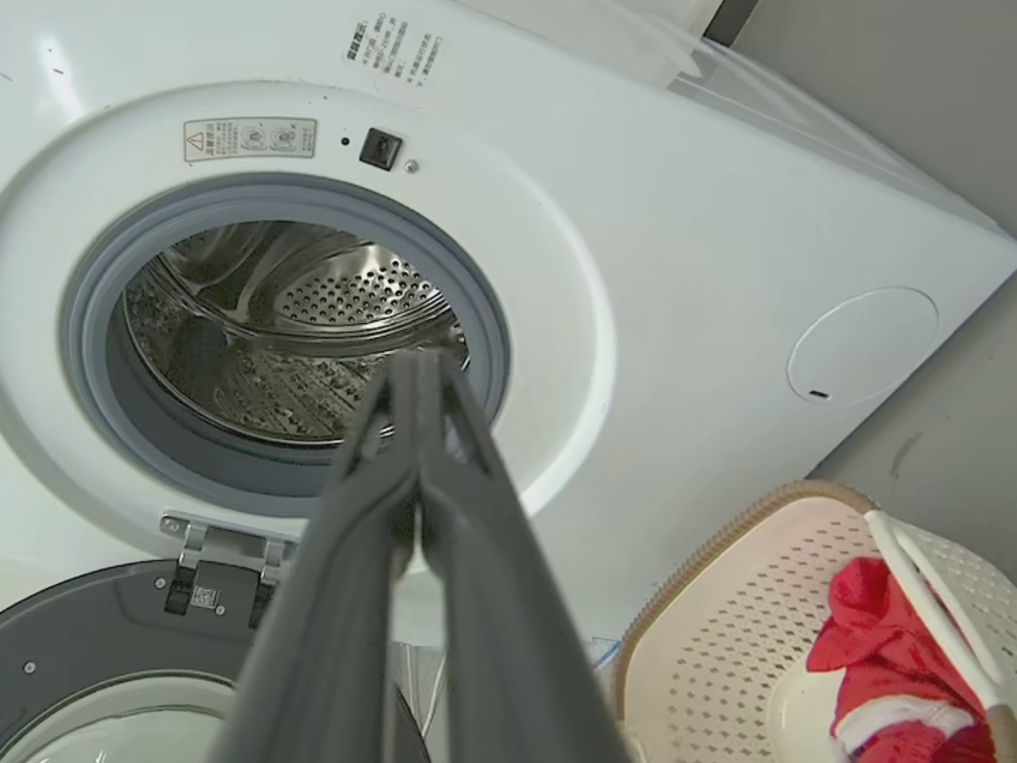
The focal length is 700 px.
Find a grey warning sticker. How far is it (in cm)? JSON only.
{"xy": [215, 138], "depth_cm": 43.1}
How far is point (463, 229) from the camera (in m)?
0.473
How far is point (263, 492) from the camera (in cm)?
64.2
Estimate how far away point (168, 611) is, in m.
0.604
